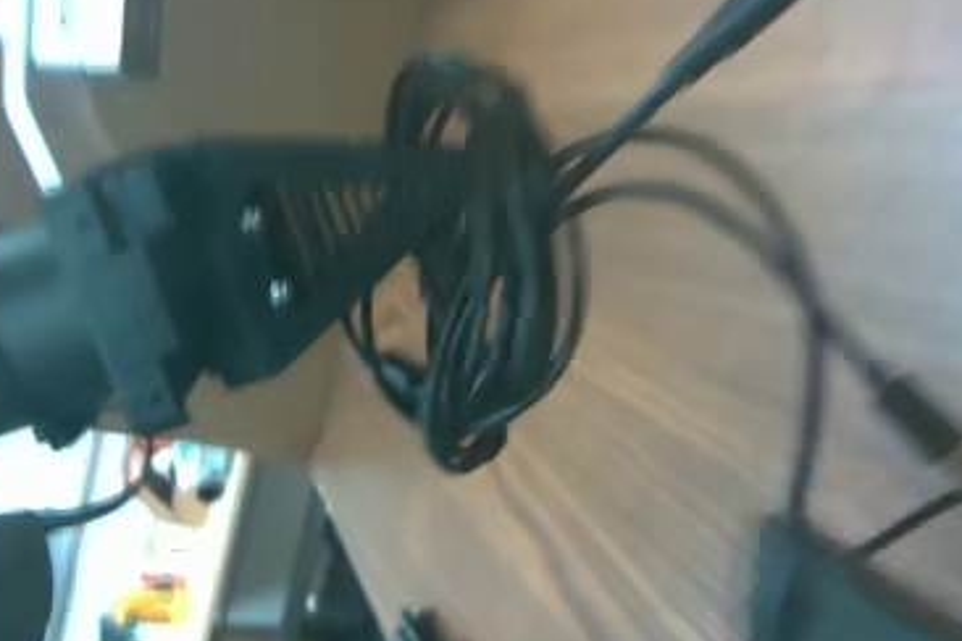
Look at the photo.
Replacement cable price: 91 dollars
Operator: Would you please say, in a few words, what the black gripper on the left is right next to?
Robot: A bundle of black cable
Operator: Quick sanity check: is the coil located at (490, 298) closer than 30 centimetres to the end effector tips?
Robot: Yes
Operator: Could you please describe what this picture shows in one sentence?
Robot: A black gripper reaches in from the left to a looped bundle of black cable, with a wood-grain surface behind it and bright, blurry clutter at the lower left.
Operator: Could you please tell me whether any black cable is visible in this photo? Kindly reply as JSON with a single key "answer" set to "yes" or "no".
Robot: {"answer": "yes"}
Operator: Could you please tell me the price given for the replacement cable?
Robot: The replacement cable is priced at 91 dollars.
